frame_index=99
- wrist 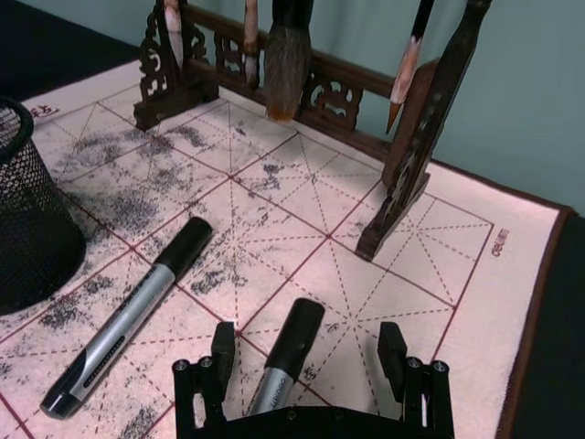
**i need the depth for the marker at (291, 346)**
Maybe 19.2 centimeters.

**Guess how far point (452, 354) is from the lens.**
Its depth is about 21.1 centimeters.

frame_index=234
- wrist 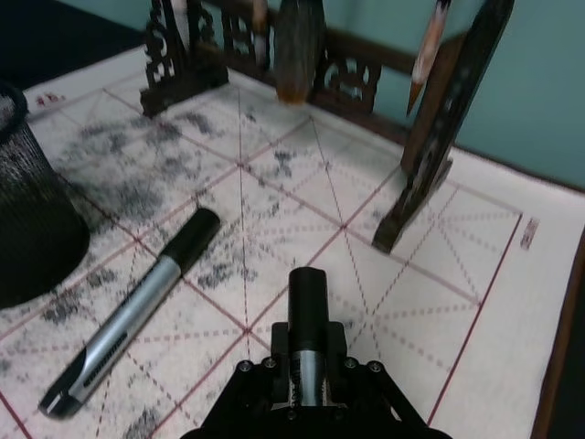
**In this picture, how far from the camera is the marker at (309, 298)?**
15.6 centimeters.

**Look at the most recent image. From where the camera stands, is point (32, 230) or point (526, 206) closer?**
The nearer one is point (32, 230).

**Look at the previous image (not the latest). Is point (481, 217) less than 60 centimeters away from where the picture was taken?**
Yes.

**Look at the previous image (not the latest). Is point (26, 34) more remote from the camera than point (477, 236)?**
Yes.

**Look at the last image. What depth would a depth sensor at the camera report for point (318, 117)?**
I'd say 35.1 centimeters.

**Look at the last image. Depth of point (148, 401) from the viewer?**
Close to 17.4 centimeters.

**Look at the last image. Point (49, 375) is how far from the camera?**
That's 18.0 centimeters.

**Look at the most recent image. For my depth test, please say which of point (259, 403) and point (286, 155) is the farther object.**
That's point (286, 155).

